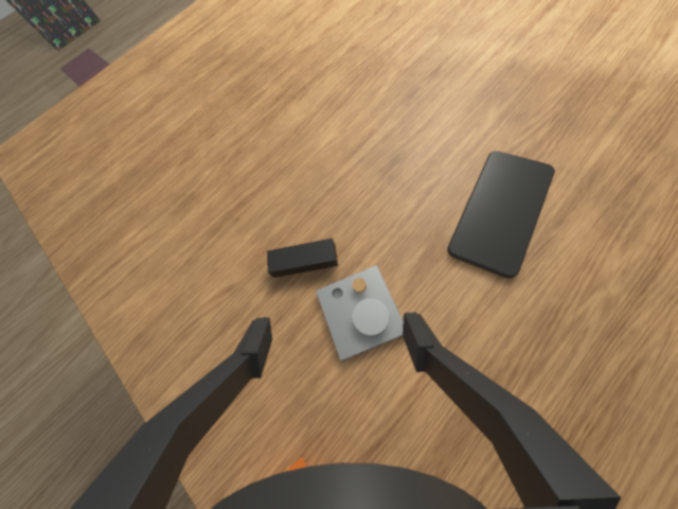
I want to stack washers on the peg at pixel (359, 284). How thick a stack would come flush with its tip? 0.8cm.
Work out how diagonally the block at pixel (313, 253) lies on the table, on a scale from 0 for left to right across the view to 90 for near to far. 7 deg.
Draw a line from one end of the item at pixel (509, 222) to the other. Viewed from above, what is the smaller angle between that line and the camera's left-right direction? 61 deg.
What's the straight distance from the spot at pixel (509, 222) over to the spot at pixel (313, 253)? 21.8cm.
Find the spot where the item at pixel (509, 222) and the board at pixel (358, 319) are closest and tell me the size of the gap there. 7.8cm.
